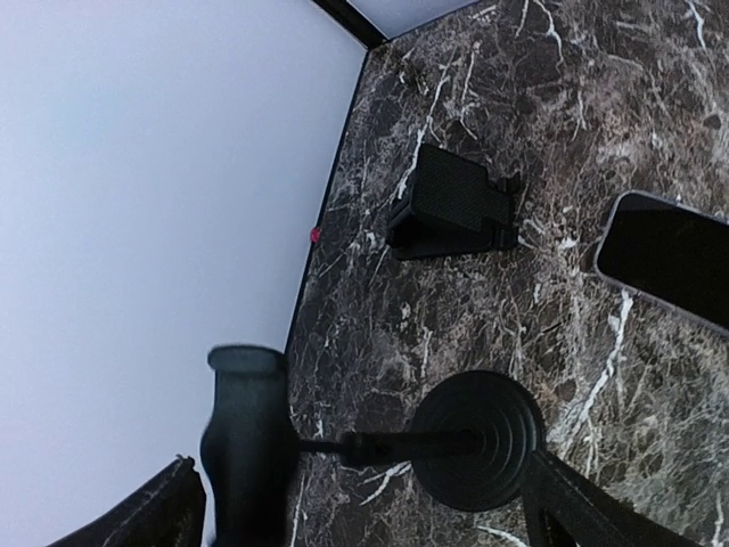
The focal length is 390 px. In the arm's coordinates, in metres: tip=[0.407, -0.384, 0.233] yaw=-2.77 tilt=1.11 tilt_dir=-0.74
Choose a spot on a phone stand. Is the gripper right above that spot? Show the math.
Phone stand: at (461, 192)
Where the gripper would land: (564, 458)
Error right in the picture ~ -0.023 m
Error up in the picture ~ 0.211 m
Picture right, in the arm's axes = (cos(yaw), sin(yaw)) = (cos(-2.77), sin(-2.77)) = (-0.932, -0.363)
Picture up, in the arm's axes = (-sin(yaw), cos(yaw)) = (0.363, -0.932)
Move = error right * picture right + error up * picture up = -0.023 * (-0.932, -0.363) + 0.211 * (0.363, -0.932) = (0.098, -0.188) m
Goal = tip + move = (0.407, -0.384) + (0.098, -0.188) = (0.505, -0.572) m
Length of the move = sqrt(0.098**2 + (-0.188)**2) = 0.212 m
Lined up (within 0.02 m)? 0.212 >= 0.02, so no
